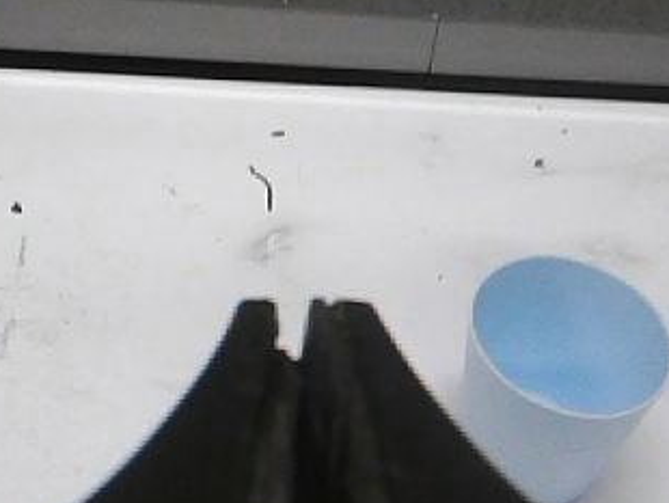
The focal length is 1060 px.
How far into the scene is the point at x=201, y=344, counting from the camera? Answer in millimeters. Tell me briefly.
The point at x=201, y=344 is at a depth of 488 mm.
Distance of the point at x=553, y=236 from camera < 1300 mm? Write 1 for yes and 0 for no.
1
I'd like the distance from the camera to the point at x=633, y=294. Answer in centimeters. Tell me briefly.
The camera sees the point at x=633, y=294 at a depth of 42.5 cm.
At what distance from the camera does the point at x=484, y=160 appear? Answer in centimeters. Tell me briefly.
Looking through the camera, the point at x=484, y=160 is about 59.2 cm away.
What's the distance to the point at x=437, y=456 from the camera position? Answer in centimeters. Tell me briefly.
From the viewpoint of this photo, the point at x=437, y=456 is 8.9 cm away.
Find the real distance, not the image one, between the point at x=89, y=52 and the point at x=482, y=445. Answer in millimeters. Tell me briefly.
The distance from the point at x=89, y=52 to the point at x=482, y=445 is 333 mm.
